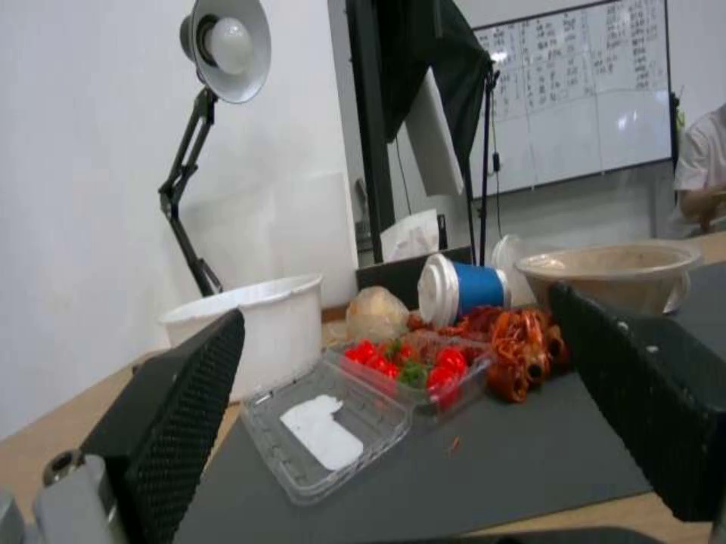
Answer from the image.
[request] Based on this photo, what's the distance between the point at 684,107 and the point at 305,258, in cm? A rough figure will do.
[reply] 311 centimeters
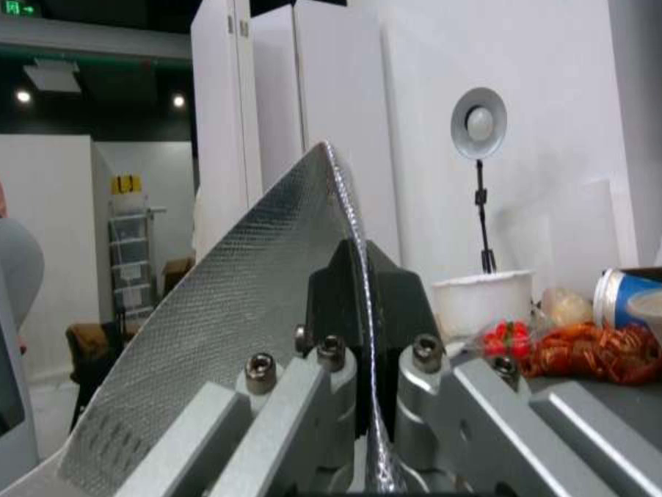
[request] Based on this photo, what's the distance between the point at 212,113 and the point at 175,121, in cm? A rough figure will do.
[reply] 411 centimeters
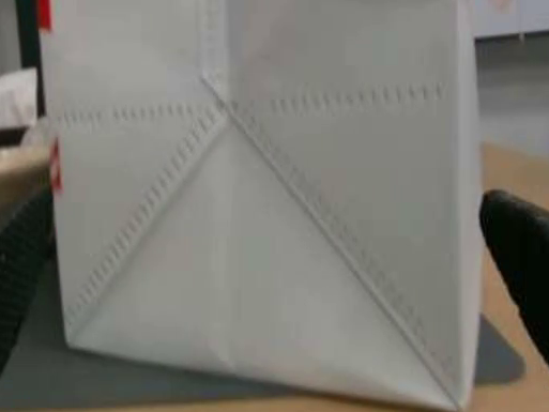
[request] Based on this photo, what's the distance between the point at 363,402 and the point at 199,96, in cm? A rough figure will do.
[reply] 12 centimeters
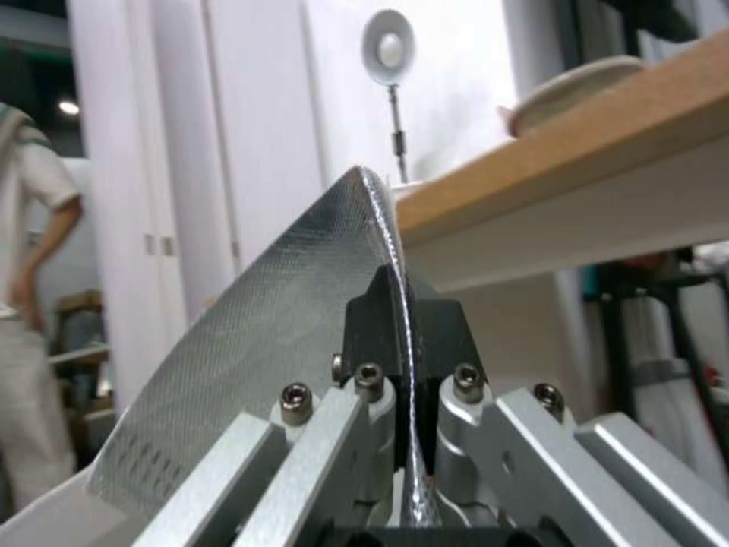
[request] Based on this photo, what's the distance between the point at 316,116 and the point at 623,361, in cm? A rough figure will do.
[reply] 130 centimeters
